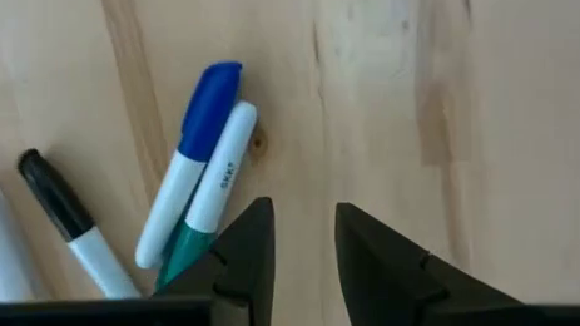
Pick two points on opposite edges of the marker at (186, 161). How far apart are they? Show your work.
Real size ≈ 8.4 cm
Edge pixels: (142, 266), (229, 62)
Apparent size = √((229 − 142)² + (266 − 62)²) = 222 px
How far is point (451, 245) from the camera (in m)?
0.149
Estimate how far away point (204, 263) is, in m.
0.070
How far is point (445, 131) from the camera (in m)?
0.141
